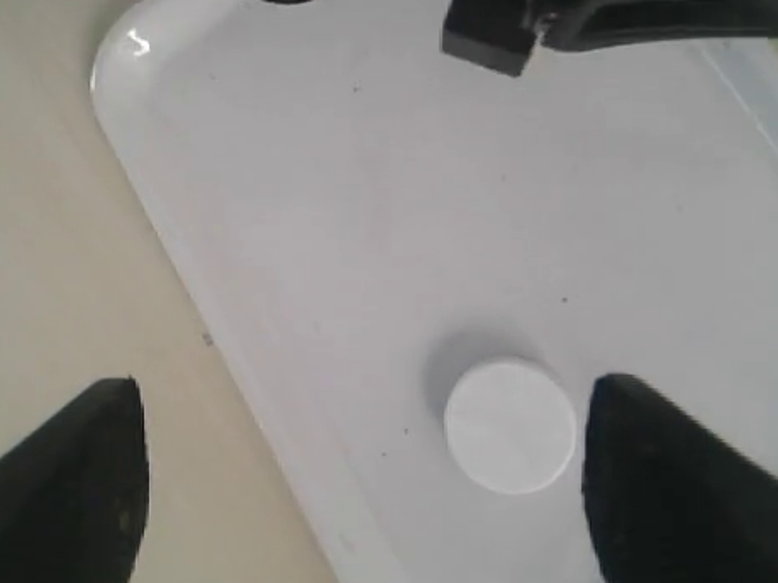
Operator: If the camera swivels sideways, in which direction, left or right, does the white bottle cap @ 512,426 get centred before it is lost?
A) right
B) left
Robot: A) right
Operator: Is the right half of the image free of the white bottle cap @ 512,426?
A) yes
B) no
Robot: B) no
